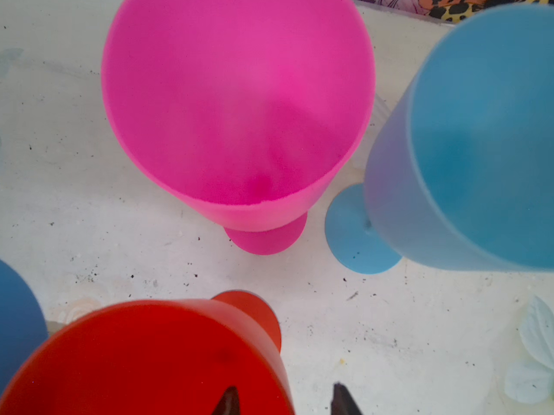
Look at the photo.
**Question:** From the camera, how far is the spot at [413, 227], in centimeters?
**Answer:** About 10.0 centimeters.

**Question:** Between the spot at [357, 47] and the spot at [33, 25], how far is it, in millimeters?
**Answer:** About 327 millimeters.

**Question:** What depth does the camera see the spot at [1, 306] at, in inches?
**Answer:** About 3.6 inches.

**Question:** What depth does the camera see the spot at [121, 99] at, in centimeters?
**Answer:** About 9.4 centimeters.

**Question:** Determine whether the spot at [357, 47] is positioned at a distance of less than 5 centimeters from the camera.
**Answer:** Nope.

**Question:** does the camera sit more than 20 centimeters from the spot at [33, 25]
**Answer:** Yep.

